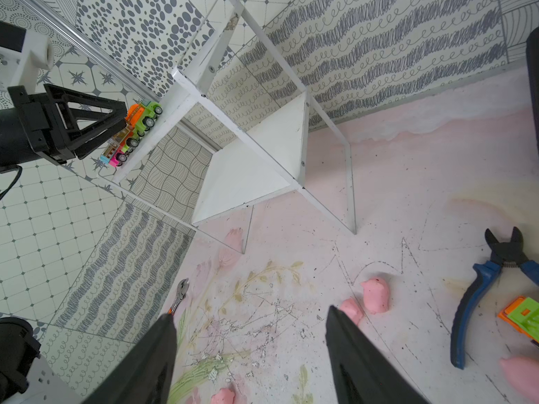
The straight-line distance between the gripper tips and the blue-handled pliers is 31.6cm.
